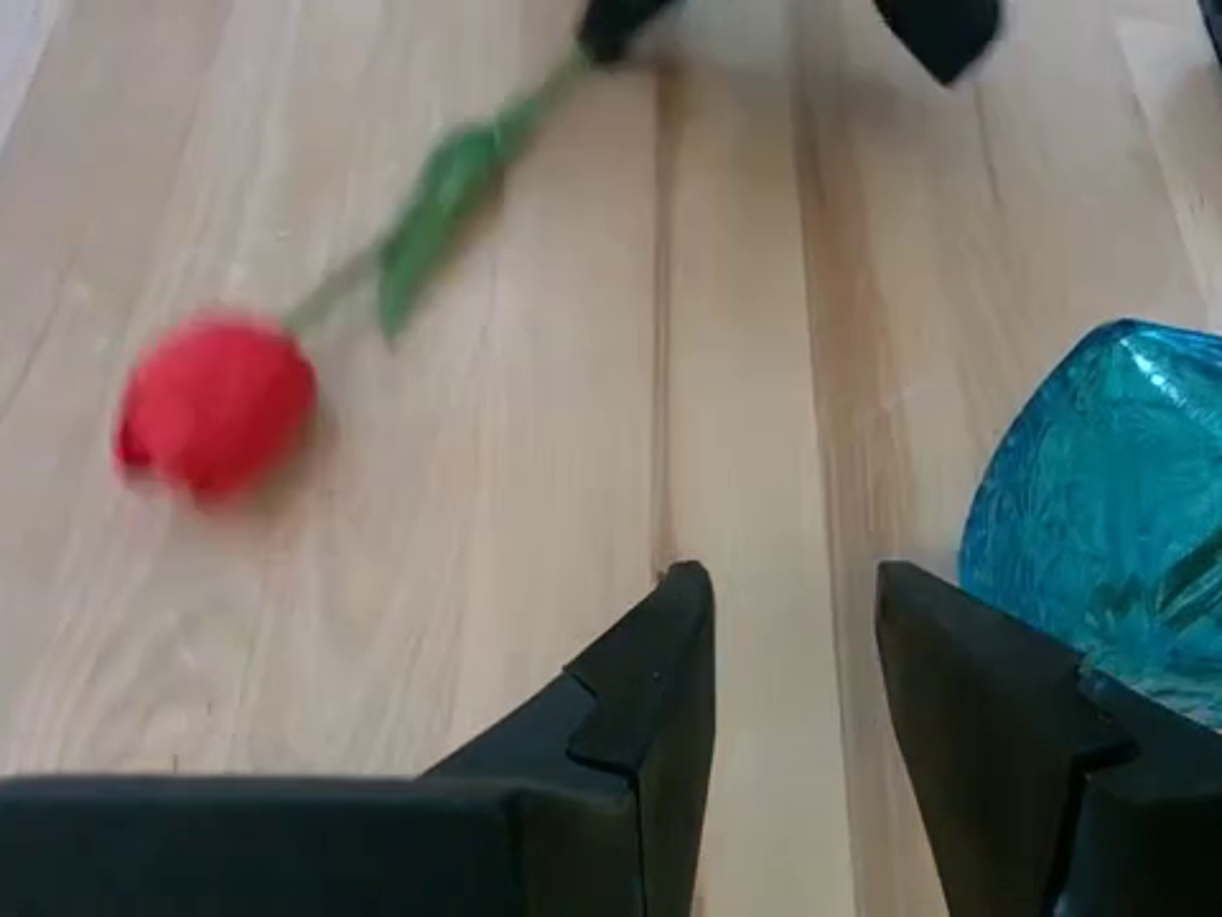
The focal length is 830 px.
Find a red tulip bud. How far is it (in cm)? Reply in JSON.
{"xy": [217, 406], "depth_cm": 19.1}
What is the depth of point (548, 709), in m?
0.07
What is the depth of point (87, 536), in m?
0.20
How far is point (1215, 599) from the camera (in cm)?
12.8
